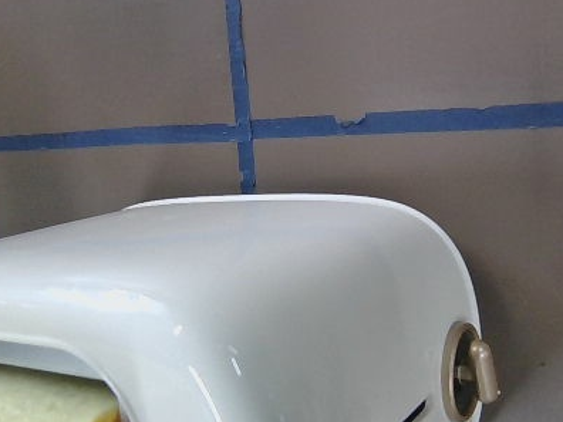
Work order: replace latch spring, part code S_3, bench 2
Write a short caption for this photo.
A shiny white rounded object in front of a brown surface crossed with blue tape.
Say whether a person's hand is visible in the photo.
No, no hand is visible.
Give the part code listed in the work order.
S_3
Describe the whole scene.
A glossy white object with rounded edges fills much of the lower part of the view, with a bronze-coloured fitting on its right side. Behind it is a brownish surface marked with crossing strips of blue tape. Part of something pale yellow-green shows at the lower left.
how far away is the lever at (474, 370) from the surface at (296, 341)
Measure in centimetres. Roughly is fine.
10 centimetres
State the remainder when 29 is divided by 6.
5
